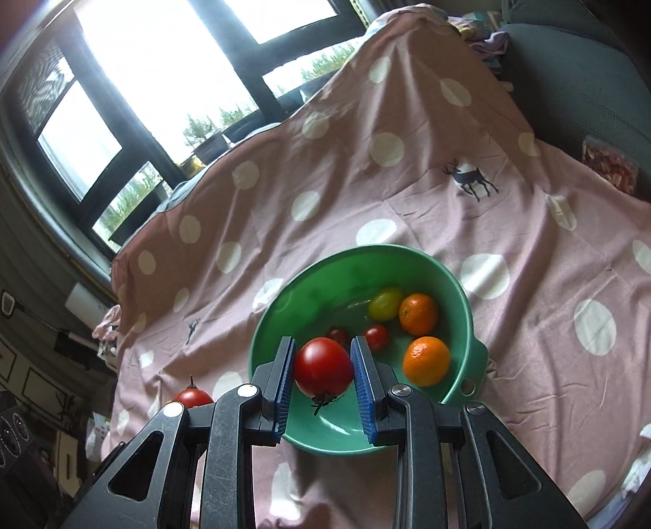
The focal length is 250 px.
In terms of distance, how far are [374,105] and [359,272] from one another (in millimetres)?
367

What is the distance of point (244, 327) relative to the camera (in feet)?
1.139

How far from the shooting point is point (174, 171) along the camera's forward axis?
971 millimetres

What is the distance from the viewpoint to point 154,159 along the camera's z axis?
878mm

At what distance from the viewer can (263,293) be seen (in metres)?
0.419

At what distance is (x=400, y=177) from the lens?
1.354 feet

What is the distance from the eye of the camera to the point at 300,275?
10.93 inches

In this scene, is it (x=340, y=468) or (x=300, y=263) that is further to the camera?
(x=300, y=263)

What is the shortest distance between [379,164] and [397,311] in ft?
1.005

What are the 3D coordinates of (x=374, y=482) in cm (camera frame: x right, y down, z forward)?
(4.4, 18.1, 16.6)

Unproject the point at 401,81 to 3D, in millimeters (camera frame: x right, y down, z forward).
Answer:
(148, -380, 356)

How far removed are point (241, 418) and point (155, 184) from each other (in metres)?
1.393

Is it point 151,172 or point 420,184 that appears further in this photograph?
point 151,172

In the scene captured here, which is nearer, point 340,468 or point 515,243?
point 340,468

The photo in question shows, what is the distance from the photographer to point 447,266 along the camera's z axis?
282 millimetres

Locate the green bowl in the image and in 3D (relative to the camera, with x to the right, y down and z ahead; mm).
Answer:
[285,309], at (-44, 34, 276)

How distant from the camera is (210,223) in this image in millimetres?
548
